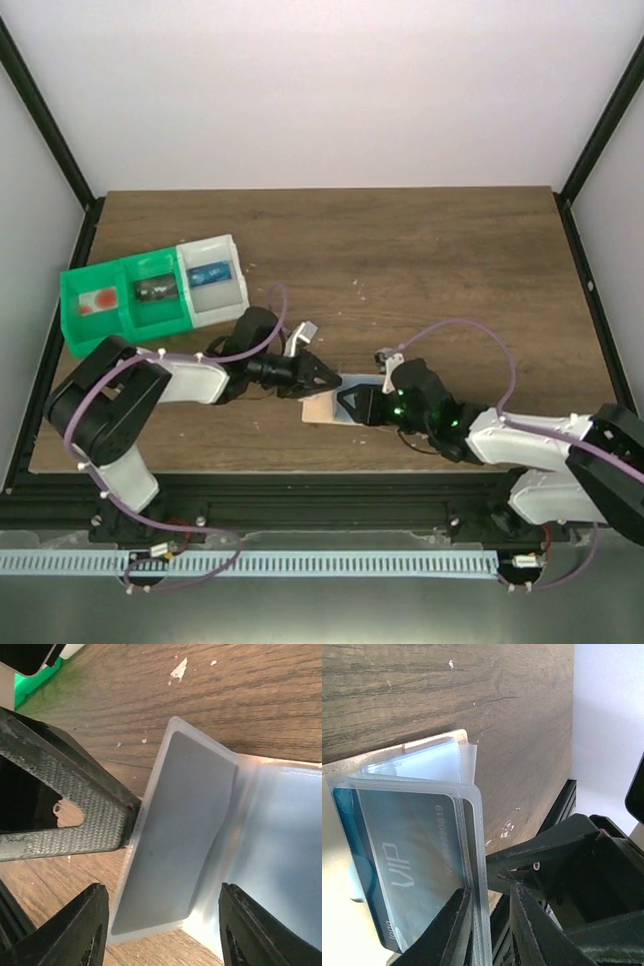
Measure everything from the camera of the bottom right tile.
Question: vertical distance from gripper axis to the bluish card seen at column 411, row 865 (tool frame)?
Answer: Up by 0.7 cm

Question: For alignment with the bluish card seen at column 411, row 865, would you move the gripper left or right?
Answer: Left

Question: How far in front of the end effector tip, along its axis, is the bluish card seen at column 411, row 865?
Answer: About 1.3 cm

